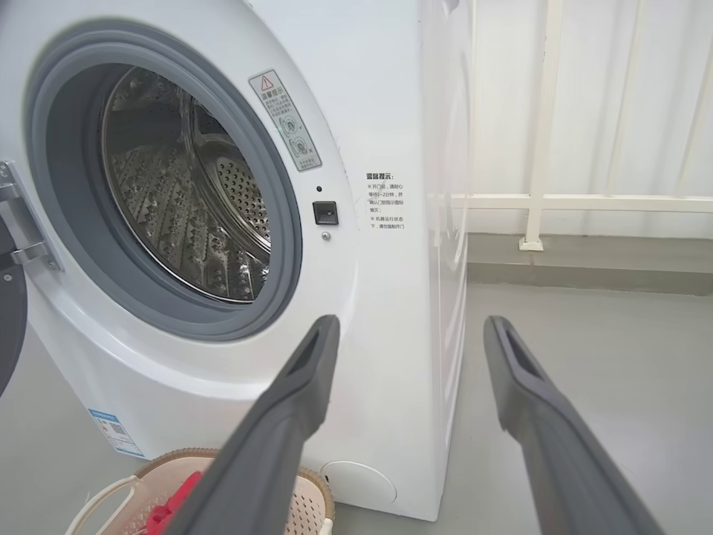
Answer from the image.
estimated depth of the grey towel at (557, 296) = Not in the image.
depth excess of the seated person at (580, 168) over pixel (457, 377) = Seated person not visible.
lens-to-railing at (593, 200) distance = 34.7 in.
